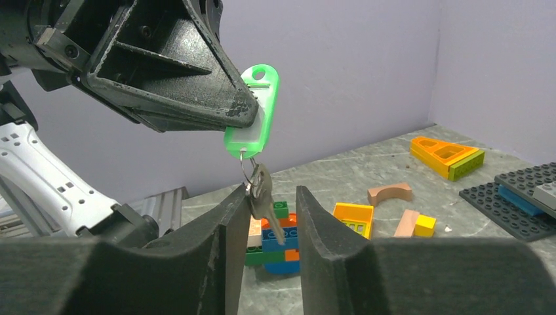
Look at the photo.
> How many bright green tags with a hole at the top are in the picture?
One
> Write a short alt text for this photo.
A robot gripper holds a green-edged tag above a grey surface scattered with colourful toy blocks.
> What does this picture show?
A black robotic gripper is holding a green and whitish tag with a metal piece hanging from it, with toy bricks and blocks on a grey surface behind and a plain pale wall in the background.
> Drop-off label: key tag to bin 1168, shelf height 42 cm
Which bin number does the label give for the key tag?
Bin 1168
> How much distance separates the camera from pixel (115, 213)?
0.366 metres
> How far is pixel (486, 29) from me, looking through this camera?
0.592 metres
